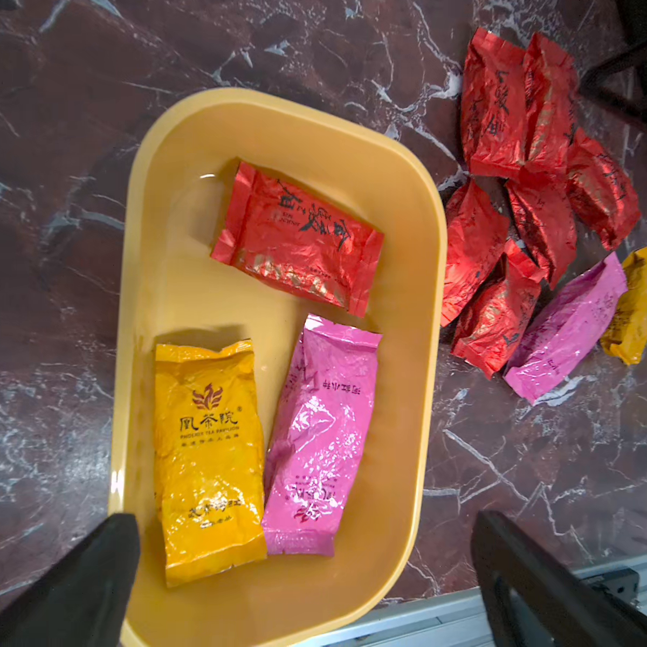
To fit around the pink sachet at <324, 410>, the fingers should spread 5.9 cm.
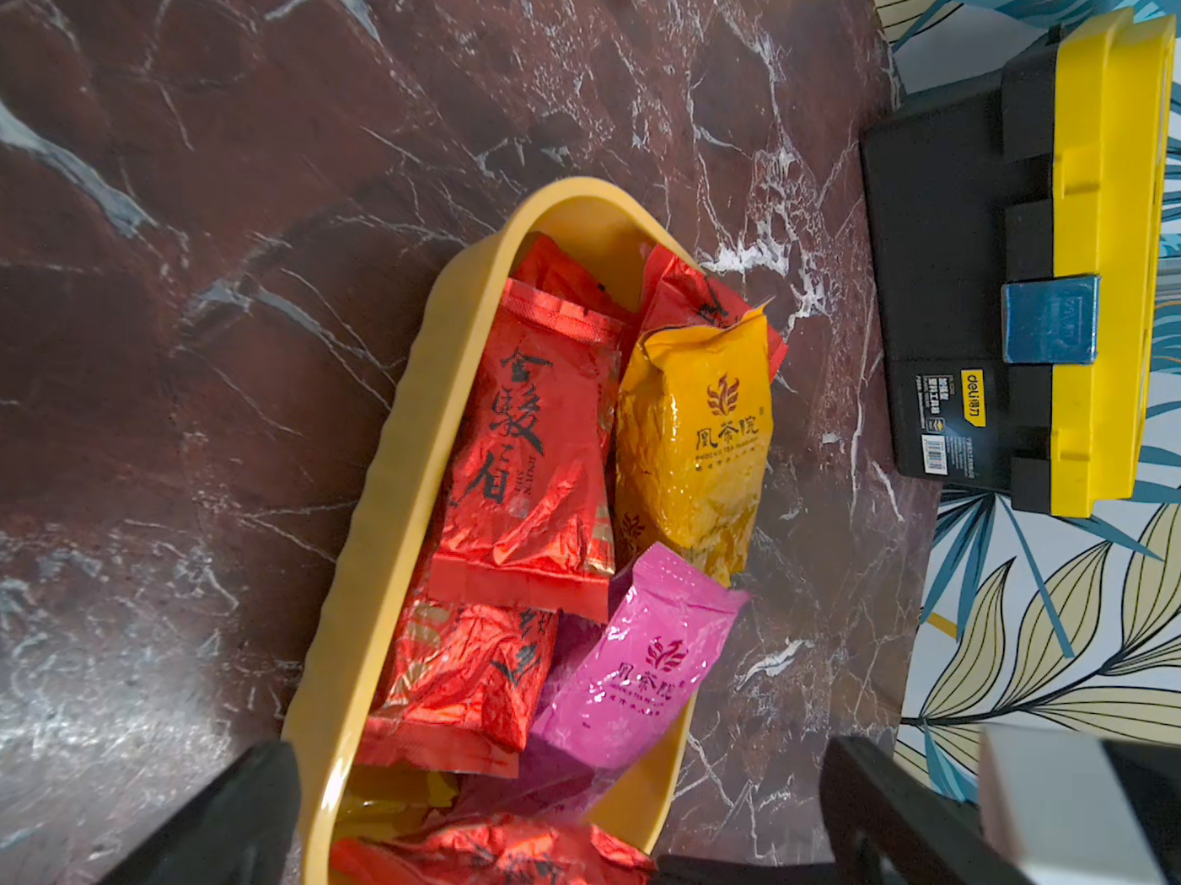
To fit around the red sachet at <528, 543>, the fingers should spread 4.3 cm.
